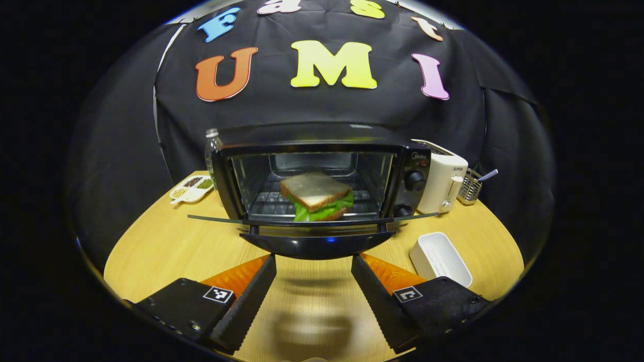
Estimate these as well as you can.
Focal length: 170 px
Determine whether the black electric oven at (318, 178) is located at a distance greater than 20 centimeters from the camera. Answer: Yes
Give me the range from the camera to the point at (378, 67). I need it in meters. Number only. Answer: 0.465
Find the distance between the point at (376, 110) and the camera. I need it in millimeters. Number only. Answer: 537
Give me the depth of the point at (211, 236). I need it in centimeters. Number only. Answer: 25.1
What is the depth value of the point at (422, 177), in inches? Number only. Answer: 8.2
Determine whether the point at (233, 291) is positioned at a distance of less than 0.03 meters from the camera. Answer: No
